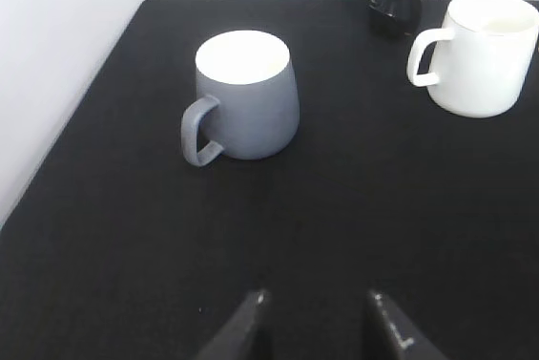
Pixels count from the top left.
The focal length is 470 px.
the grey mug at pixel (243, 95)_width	3.4 in
